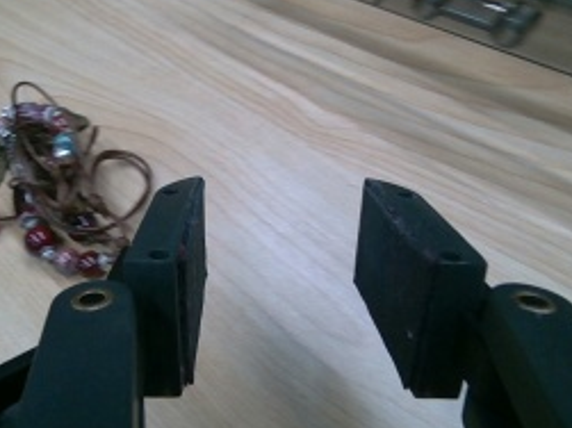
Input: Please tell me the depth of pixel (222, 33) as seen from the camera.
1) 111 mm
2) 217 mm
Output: 2) 217 mm
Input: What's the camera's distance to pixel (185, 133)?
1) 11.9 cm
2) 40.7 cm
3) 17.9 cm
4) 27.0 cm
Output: 3) 17.9 cm
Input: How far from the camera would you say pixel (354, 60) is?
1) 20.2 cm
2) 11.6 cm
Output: 1) 20.2 cm
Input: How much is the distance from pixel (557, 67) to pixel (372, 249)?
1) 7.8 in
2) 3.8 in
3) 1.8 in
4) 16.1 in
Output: 2) 3.8 in
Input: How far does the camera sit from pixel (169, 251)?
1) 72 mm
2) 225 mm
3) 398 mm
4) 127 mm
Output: 1) 72 mm
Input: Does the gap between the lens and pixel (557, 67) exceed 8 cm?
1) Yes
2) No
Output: 1) Yes
